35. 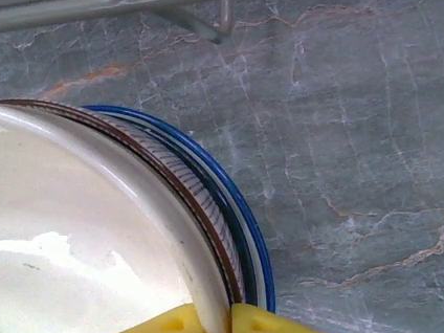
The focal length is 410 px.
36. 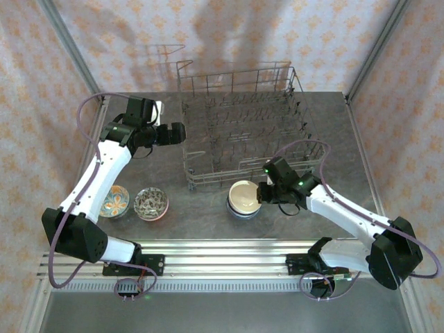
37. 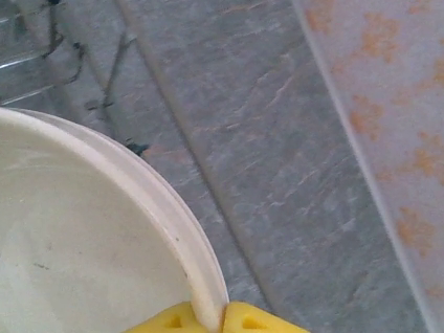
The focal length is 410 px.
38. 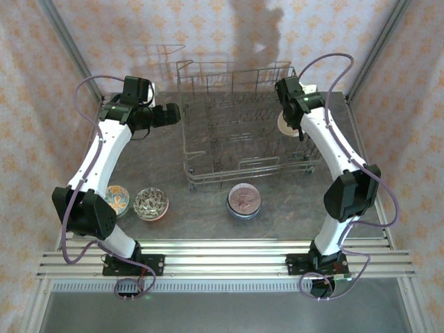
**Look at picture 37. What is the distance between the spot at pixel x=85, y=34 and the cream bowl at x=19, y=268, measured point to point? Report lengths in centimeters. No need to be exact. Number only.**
27

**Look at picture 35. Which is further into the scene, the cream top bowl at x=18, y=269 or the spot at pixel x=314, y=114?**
spot at pixel x=314, y=114

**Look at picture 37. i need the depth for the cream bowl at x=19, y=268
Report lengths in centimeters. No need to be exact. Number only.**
14

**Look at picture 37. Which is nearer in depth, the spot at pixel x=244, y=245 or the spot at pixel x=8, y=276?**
spot at pixel x=8, y=276

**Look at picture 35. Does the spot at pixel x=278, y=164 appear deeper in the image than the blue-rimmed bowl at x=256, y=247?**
yes

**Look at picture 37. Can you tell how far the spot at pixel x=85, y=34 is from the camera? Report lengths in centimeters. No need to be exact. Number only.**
35

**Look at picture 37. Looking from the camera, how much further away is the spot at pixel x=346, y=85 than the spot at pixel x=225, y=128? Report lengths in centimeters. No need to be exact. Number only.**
12

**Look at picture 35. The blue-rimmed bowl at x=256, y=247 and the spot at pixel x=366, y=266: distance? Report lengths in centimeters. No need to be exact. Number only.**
7

